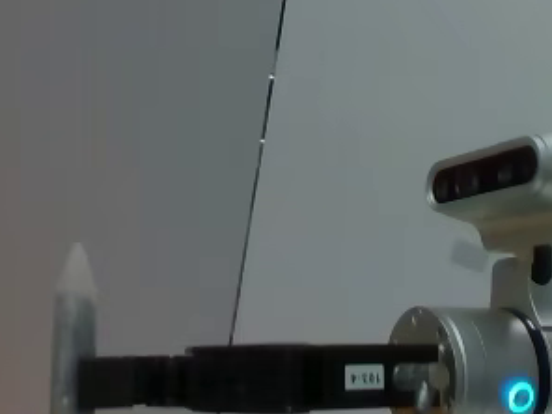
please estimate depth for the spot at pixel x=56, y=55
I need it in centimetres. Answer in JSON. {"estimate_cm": 73.7}
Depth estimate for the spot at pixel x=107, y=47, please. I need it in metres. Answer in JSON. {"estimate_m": 0.782}
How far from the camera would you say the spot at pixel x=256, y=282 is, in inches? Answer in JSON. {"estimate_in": 38.6}
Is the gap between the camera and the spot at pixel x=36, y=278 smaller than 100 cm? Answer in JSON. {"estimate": true}
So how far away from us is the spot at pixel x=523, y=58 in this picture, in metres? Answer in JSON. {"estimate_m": 0.909}
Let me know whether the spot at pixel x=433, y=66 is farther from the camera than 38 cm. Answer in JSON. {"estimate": true}
